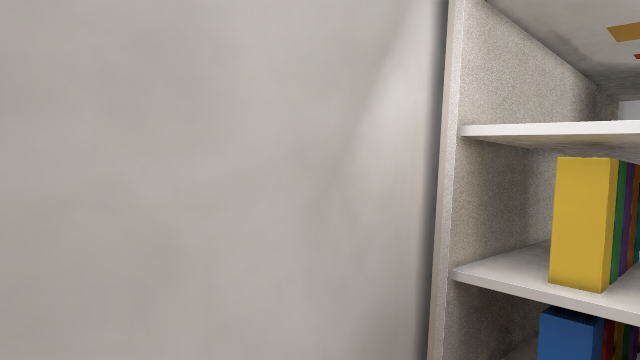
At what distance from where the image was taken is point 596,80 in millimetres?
2187

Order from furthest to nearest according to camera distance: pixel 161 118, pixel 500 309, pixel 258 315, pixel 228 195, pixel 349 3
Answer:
pixel 500 309 > pixel 349 3 > pixel 258 315 > pixel 228 195 > pixel 161 118

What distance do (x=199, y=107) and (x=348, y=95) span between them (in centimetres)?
39.0

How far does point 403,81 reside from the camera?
1.118 meters

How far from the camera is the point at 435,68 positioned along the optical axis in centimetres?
123.3

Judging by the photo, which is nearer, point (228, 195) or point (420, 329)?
point (228, 195)

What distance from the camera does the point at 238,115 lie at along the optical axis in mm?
752

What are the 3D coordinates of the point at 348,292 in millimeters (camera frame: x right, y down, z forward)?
(71, 279, 1009)

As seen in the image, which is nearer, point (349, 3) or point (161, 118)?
point (161, 118)

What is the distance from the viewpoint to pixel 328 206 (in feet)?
3.078

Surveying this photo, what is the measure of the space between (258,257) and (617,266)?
1036mm

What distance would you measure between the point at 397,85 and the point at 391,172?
9.28 inches

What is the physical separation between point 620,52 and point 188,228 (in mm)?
1868

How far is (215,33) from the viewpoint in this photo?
70.8 centimetres

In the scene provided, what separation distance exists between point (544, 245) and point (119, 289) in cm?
162.2

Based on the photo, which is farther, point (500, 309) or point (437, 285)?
point (500, 309)

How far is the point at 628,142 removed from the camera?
3.657ft

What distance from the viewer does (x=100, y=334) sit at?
0.607 m

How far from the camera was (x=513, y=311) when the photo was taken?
5.201 feet

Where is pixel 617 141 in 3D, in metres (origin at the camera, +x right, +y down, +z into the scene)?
(0.805, -0.104, 1.101)

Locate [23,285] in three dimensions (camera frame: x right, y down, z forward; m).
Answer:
(-0.390, 0.139, 0.535)

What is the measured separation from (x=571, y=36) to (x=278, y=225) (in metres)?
1.380

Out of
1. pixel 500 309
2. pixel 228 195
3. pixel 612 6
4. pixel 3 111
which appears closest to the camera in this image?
pixel 3 111
